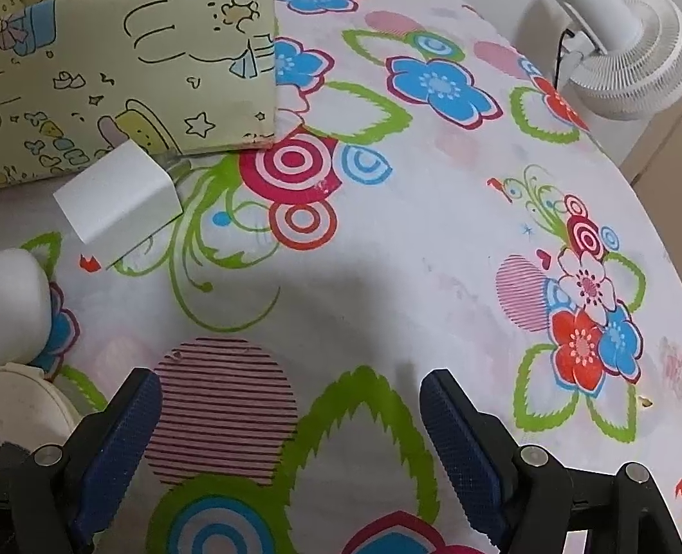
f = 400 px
the charger cube seen at 119,209 depth estimate: 13.8cm
camera range to the box seen at 87,73: 12.0cm
nearest pick (the spot at 513,417, the spot at 495,196): the spot at 513,417
the charger cube seen at 119,209 → the box seen at 87,73 length: 6.0cm
the spot at 295,492 depth value: 11.9cm
the spot at 507,468 z-depth: 7.3cm
lens-to-spot at 87,237 distance: 13.0cm
